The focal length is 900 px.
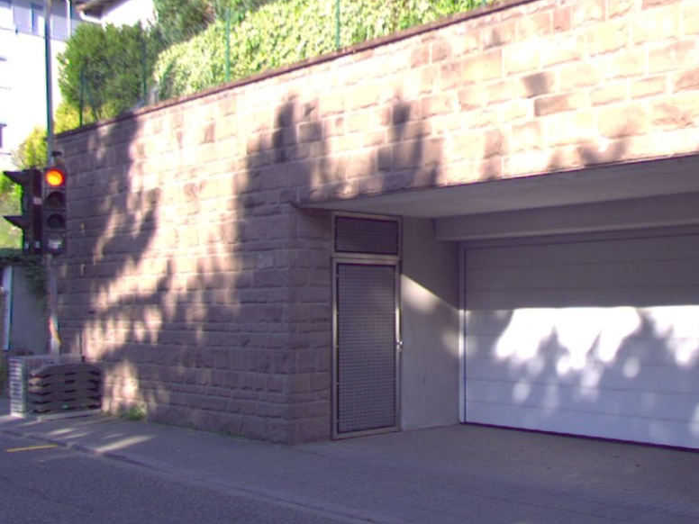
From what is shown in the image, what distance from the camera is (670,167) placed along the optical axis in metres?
6.90

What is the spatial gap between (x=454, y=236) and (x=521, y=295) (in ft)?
3.46

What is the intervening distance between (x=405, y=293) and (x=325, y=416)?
5.74 ft

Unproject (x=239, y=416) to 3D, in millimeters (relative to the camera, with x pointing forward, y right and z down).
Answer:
(10141, -1188, 1662)

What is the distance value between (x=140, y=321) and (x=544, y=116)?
6601 mm

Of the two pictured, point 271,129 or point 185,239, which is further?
point 185,239

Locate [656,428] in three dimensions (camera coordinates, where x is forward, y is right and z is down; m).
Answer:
(8.79, 3.13, 1.65)

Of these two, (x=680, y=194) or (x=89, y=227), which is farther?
(x=89, y=227)

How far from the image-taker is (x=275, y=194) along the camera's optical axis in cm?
972

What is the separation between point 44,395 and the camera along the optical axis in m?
12.2

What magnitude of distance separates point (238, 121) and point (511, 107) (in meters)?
3.99

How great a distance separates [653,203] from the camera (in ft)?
27.6

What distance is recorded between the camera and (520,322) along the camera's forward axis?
10.3m

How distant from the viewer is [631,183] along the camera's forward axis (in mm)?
7816

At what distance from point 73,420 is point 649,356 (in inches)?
293

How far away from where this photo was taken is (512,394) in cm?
1031

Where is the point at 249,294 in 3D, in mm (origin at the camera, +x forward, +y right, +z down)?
(10047, -1066, 352)

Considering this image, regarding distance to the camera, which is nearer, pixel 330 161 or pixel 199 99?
pixel 330 161

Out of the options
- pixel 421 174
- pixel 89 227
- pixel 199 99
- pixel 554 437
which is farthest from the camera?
pixel 89 227

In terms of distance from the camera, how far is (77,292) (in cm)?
1311

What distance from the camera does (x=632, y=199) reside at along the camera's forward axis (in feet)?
28.4

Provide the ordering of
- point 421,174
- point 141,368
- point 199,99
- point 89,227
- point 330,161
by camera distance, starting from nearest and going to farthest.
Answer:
point 421,174
point 330,161
point 199,99
point 141,368
point 89,227

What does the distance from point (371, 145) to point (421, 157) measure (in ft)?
2.24
